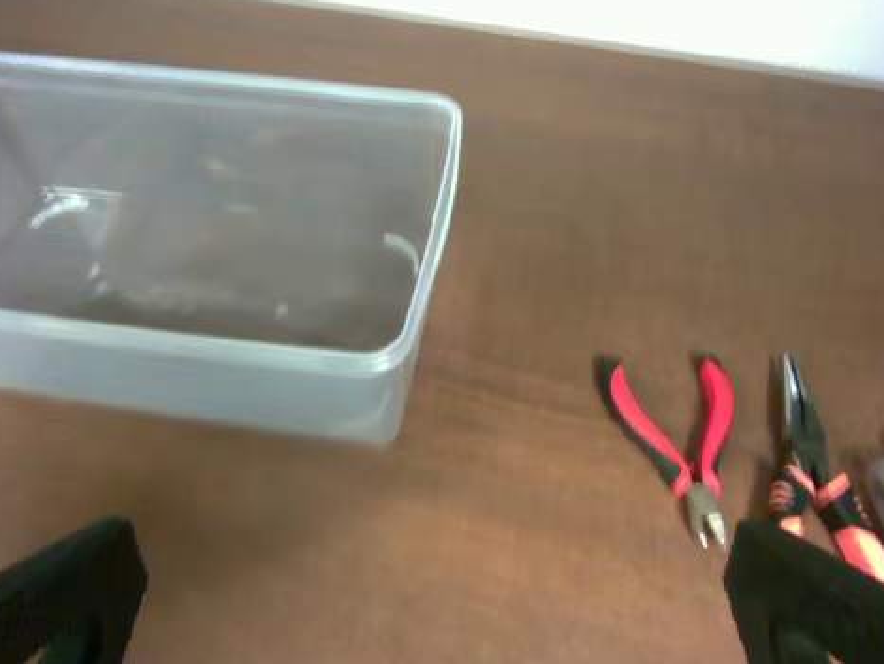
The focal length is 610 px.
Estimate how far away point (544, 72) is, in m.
0.548
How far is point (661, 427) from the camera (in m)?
0.336
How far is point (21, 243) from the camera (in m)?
0.416
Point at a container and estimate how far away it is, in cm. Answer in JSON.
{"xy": [160, 252], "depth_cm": 41.1}
